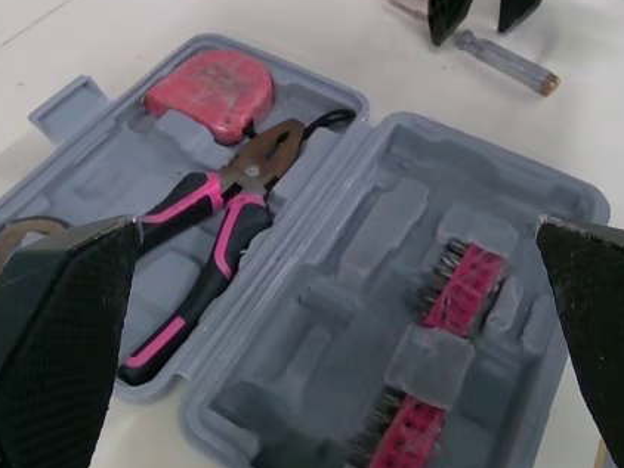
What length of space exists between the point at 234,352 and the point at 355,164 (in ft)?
0.374

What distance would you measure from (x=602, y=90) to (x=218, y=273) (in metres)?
0.272

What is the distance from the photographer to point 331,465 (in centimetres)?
22.3

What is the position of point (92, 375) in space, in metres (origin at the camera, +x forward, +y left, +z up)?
(0.080, 0.030, -0.019)

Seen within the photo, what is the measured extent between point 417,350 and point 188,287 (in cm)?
10.1

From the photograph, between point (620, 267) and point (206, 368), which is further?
point (206, 368)

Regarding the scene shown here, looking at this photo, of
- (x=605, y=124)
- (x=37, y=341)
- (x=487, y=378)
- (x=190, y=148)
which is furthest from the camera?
(x=605, y=124)

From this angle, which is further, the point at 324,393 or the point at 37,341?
the point at 324,393

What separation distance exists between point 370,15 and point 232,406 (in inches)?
11.17

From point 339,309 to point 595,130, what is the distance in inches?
7.92

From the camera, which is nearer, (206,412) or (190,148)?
(206,412)

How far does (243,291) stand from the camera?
0.251 meters

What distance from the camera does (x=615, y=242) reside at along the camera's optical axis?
3.37 inches

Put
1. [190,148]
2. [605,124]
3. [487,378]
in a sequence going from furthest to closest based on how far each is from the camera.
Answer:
[605,124] > [190,148] > [487,378]

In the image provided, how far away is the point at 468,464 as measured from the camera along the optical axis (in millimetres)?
226

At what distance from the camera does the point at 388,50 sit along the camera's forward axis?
0.376m

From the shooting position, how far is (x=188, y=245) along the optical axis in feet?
0.878

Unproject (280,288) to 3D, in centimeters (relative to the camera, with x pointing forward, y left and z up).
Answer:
(25.3, 1.4, -2.3)

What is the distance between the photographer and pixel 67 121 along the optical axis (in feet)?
0.956

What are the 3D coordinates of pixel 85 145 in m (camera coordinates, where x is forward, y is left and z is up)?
(0.292, 0.116, 0.045)

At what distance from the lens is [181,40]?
1.205ft

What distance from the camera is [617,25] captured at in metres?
0.410

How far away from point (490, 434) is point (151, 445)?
0.129m
